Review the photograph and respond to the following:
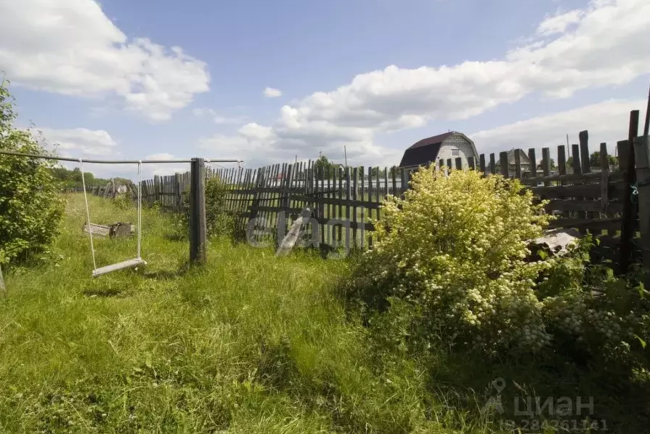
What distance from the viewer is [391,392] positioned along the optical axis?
8.61ft

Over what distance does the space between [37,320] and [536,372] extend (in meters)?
4.39

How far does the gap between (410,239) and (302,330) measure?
1536mm

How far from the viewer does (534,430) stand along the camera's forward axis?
7.58ft

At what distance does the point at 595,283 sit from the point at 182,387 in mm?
3580

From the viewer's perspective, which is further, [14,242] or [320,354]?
[14,242]

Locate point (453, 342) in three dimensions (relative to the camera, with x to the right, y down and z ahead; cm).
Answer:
(103, 102, 311)

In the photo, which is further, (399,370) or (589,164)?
(589,164)

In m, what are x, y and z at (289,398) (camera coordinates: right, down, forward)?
(-0.25, 1.27, 2.64)

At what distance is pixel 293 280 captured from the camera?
4.71m

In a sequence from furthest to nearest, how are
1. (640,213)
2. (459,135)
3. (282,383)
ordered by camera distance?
(459,135)
(640,213)
(282,383)

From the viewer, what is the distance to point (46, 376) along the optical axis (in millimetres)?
2719

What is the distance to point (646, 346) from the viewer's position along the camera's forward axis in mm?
2951

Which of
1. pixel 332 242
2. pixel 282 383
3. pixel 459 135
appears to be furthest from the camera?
pixel 459 135

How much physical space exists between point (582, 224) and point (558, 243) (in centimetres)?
49

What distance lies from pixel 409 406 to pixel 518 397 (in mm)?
742

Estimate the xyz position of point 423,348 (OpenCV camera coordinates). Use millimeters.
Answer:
(772, 1044, 3042)

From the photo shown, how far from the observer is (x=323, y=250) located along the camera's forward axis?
6.79 meters

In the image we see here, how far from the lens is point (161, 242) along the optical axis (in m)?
8.04

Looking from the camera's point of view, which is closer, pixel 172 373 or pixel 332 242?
pixel 172 373

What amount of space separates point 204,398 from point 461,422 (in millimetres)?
1677

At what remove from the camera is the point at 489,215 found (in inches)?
152

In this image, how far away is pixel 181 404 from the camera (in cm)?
252
